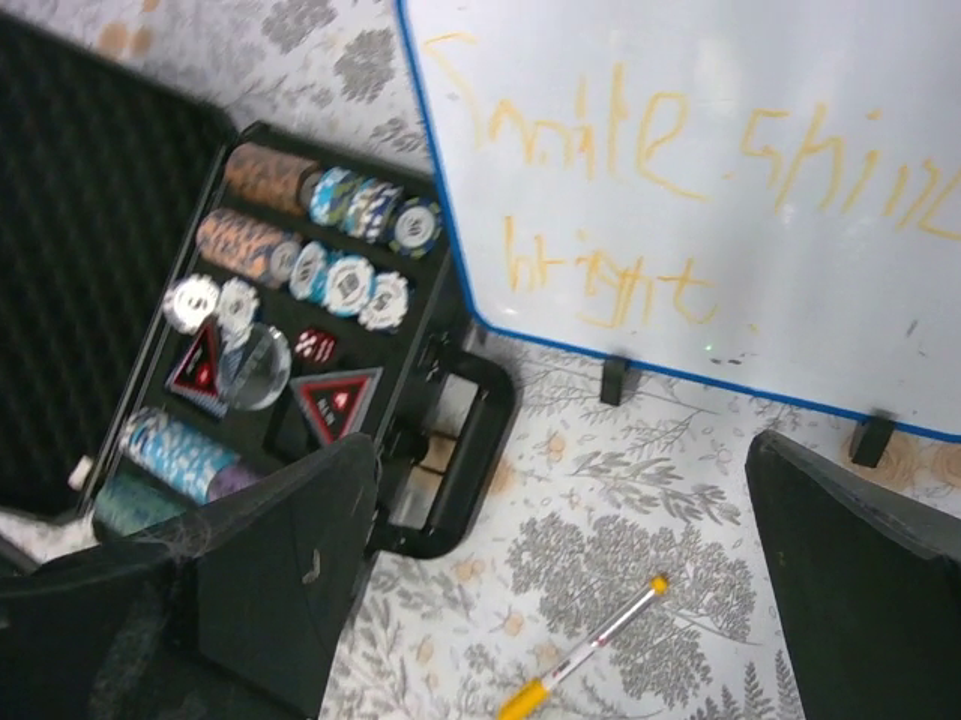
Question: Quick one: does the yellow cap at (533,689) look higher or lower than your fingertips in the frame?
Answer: lower

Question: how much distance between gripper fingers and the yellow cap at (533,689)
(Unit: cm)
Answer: 32 cm

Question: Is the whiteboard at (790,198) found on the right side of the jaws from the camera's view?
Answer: yes

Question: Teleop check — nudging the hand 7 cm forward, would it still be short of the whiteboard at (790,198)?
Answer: yes

